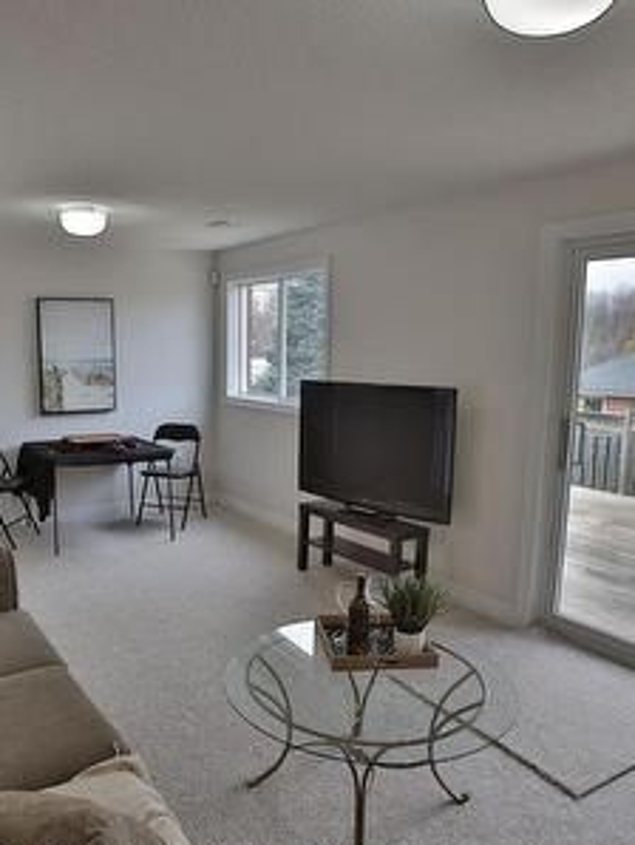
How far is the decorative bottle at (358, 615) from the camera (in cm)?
220.5
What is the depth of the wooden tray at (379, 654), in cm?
213.7
